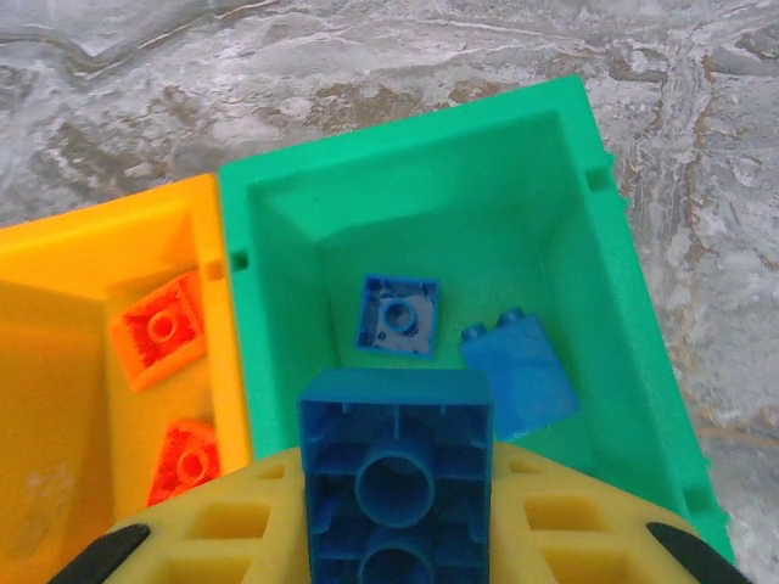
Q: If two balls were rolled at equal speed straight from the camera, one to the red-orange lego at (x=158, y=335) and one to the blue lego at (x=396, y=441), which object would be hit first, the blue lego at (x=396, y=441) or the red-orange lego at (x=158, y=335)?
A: the blue lego
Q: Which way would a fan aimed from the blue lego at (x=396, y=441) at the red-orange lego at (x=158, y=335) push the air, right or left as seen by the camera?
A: left
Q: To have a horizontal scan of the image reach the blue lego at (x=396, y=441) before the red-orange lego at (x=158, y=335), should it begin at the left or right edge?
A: right
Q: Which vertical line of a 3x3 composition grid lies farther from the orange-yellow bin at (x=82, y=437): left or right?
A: right
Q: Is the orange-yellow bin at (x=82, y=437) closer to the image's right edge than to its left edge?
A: no
